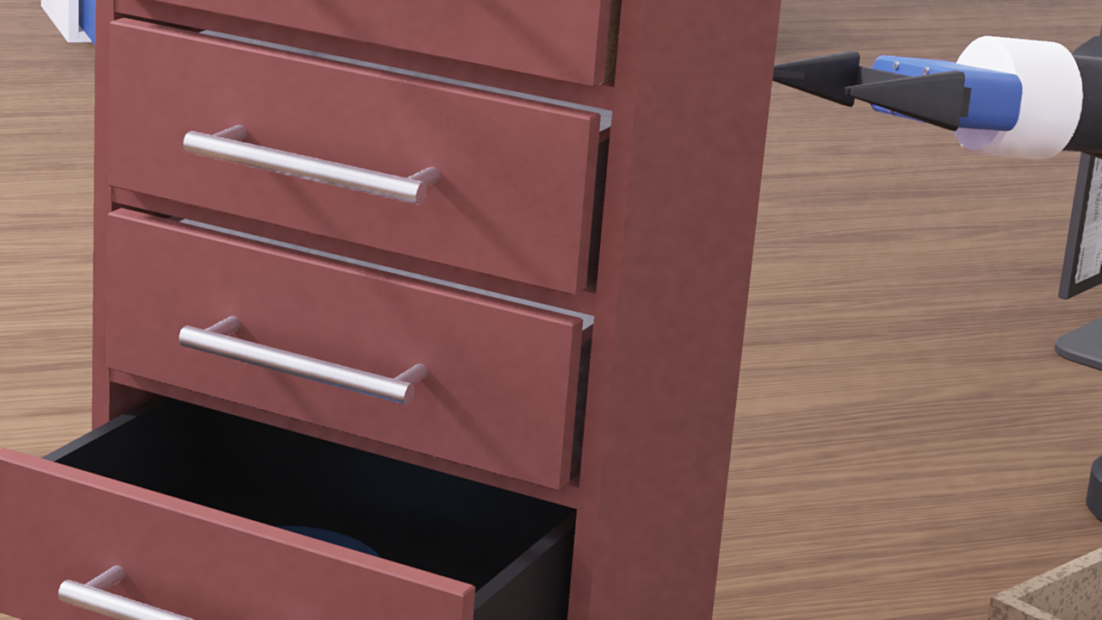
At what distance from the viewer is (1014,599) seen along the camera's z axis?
139.5cm

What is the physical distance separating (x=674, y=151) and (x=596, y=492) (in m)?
0.173

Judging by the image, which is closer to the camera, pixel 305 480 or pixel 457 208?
pixel 457 208

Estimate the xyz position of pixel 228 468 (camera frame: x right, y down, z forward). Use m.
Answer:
(-0.188, 0.092, 1.353)

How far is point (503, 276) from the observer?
3.696ft

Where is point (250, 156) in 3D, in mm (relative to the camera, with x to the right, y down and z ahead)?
(-146, -75, 1129)

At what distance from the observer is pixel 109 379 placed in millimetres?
1268

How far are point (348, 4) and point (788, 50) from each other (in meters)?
1.942

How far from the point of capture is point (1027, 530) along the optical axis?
167.1 centimetres

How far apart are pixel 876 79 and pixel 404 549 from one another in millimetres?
408

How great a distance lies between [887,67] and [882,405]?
1.695ft

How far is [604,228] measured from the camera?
1.108 meters

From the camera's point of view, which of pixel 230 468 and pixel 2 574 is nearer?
pixel 2 574

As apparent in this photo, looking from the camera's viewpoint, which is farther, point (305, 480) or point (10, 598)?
point (305, 480)

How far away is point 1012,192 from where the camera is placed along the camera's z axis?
247.7cm

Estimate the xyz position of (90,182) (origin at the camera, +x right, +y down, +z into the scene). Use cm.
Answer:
(-44.9, -12.5, 226.7)

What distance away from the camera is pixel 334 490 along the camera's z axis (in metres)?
1.324

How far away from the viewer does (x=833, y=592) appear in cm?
155.4

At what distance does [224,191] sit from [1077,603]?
61.3 centimetres

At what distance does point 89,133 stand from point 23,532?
51.01 inches

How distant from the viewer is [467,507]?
1287 millimetres
